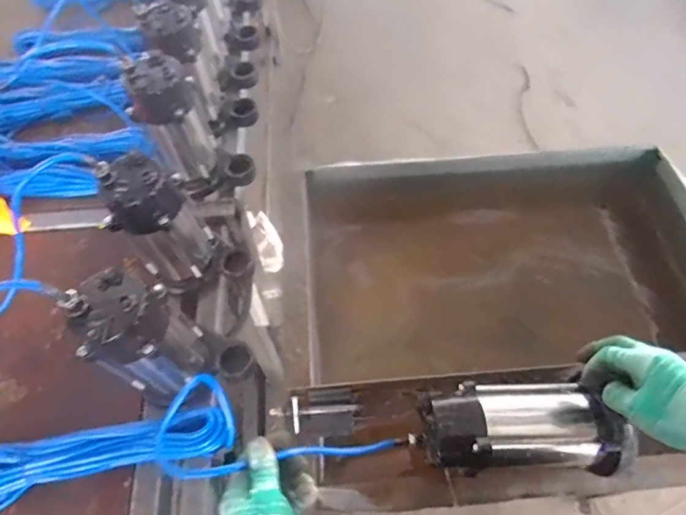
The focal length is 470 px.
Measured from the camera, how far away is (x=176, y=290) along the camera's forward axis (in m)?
0.73

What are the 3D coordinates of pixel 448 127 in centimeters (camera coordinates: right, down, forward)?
(47.1, -58.4, 209.6)

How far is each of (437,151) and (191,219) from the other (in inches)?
64.42

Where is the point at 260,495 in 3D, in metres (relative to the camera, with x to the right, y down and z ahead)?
(-0.077, 0.220, 0.433)

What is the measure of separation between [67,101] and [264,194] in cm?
75.8

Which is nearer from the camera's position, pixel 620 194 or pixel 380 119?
pixel 620 194

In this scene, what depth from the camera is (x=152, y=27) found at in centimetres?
74.1

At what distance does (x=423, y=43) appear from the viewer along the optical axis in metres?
2.05

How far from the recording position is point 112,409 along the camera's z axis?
74.7 centimetres

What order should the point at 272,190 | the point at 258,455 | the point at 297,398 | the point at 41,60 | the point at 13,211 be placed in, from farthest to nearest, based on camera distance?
the point at 272,190 → the point at 41,60 → the point at 13,211 → the point at 297,398 → the point at 258,455

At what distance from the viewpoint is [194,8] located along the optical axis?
2.734ft

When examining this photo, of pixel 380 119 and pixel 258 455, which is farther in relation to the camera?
pixel 380 119

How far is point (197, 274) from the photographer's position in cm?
72.0

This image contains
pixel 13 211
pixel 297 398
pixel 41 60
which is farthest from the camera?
pixel 41 60

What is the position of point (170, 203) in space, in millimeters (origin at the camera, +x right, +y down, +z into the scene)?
(-231, -72, 624)

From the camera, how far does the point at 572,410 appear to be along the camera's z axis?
58.0cm

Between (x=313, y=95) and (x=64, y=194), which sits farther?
(x=313, y=95)

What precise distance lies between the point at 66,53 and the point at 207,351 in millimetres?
673

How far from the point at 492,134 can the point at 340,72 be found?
0.73m

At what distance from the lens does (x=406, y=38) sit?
2036mm

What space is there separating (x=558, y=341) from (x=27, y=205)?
1.02m

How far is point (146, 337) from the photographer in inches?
20.27

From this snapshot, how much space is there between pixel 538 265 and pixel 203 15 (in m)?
0.81
